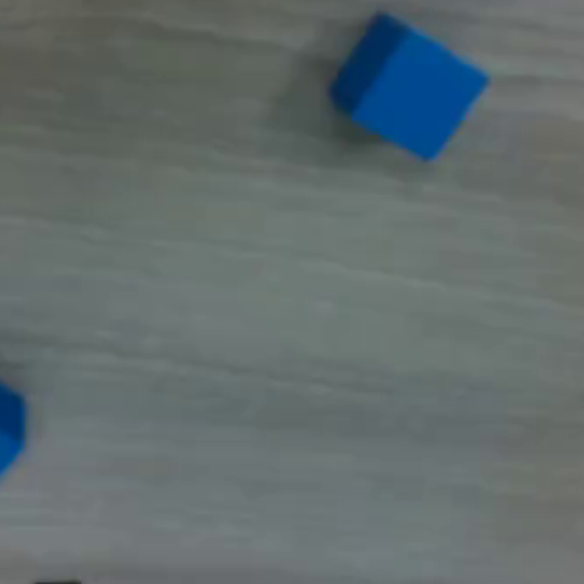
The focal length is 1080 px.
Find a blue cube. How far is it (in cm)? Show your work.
Pixel: (402, 84)
Edges: (351, 53), (459, 122)
Apparent size = √((459 − 351)² + (122 − 53)²) = 128 px
True size ≈ 3.4 cm
Depth = focal length × true size / apparent size = 1080 × 3.4 / 128 = 28.7 cm
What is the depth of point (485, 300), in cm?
32.0
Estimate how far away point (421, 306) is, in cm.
31.8
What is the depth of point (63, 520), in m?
0.34
